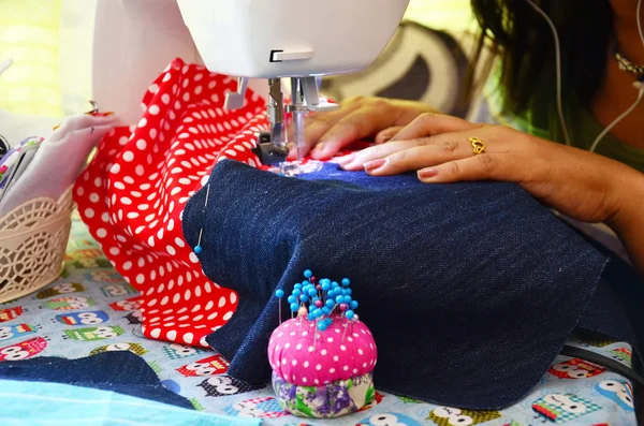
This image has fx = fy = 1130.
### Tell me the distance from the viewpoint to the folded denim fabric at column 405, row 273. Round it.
68 centimetres.

